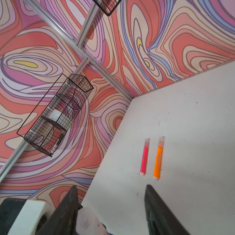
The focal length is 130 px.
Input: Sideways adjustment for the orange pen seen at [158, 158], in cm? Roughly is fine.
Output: Right 16 centimetres.
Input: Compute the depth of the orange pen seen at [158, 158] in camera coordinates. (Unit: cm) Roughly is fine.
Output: Around 42 centimetres.
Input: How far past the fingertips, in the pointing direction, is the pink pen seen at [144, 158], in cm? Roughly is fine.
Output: Around 30 centimetres.
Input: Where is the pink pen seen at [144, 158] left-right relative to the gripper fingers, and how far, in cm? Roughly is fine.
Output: Right 13 centimetres.
